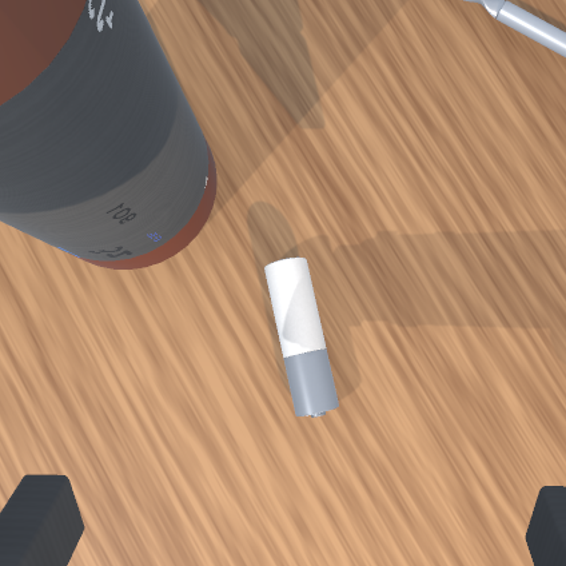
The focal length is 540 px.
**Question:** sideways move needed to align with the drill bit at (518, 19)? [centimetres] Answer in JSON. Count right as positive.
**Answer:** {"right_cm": 7.1}

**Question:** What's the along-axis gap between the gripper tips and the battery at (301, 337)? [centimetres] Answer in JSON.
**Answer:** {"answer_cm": 7.0}

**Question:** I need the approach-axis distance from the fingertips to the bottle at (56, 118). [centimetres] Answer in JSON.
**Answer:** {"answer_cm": 2.6}

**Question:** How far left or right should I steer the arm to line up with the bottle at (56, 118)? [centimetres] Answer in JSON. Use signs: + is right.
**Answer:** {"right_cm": -4.3}

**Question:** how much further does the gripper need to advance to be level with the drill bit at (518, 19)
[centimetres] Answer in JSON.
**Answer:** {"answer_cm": 14.9}

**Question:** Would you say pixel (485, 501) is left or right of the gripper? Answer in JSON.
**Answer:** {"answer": "right"}

